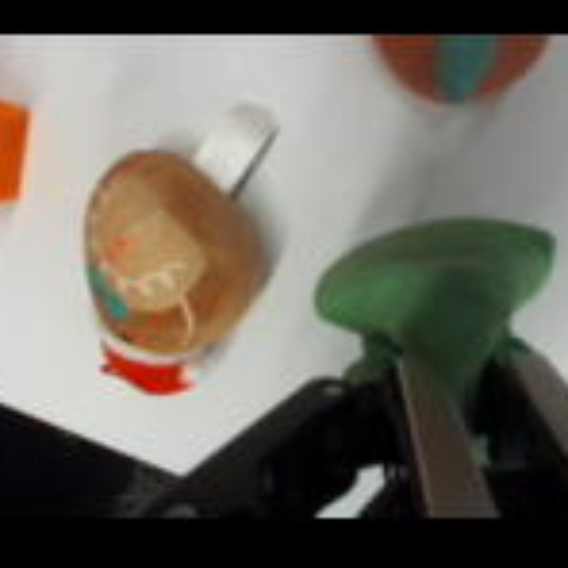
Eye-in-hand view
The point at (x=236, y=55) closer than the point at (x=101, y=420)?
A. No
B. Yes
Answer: B
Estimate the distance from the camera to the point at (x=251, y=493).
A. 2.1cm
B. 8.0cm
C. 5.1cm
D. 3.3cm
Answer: B
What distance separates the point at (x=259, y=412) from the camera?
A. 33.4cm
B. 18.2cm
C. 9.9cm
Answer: A
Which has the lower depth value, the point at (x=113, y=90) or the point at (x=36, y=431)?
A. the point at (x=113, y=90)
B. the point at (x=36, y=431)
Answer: A
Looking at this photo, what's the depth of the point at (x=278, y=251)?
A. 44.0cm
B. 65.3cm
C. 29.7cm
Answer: C
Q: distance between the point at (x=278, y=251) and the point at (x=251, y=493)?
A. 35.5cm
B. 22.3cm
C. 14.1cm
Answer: B
